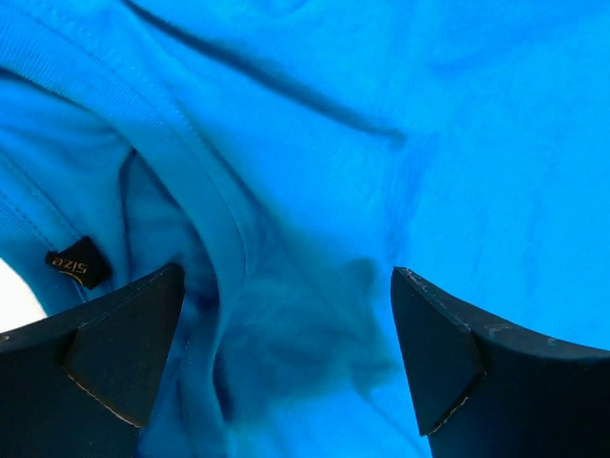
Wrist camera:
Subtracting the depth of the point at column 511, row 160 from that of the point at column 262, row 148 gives -4.3 centimetres.
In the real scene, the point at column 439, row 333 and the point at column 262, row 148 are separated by 8.8 centimetres, point to point.
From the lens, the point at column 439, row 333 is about 9.6 centimetres away.
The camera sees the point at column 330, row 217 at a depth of 15.6 centimetres.
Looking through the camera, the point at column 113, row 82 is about 11.7 centimetres away.
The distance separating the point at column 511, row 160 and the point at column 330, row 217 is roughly 10.0 centimetres.
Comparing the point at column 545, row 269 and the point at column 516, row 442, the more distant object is the point at column 545, row 269.
